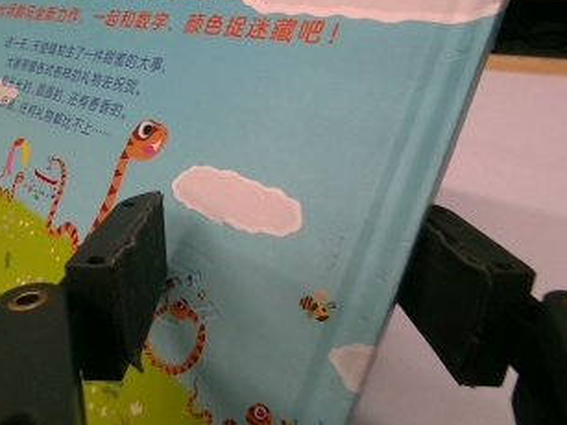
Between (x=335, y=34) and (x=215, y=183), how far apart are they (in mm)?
45

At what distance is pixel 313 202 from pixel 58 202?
0.09 m

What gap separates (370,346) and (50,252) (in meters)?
0.11

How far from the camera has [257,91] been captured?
10.0 cm

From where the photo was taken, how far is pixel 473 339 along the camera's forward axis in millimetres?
74

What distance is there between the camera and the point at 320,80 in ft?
0.31

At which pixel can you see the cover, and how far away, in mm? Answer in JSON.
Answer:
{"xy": [272, 100], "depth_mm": 98}

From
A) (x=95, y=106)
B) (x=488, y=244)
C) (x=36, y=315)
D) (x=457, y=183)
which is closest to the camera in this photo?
(x=36, y=315)

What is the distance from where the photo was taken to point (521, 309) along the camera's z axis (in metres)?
0.07

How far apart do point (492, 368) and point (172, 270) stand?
71 millimetres

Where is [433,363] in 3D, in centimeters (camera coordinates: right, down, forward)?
(7.3, 7.4, 20.3)

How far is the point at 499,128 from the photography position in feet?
1.08

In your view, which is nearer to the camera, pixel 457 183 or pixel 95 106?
pixel 95 106

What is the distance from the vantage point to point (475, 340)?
0.07 meters

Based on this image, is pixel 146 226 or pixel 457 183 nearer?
pixel 146 226

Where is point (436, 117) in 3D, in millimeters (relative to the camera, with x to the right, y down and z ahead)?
(31, -19, 84)

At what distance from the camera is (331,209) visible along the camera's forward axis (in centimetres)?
8.8

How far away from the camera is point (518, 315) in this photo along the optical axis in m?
0.07
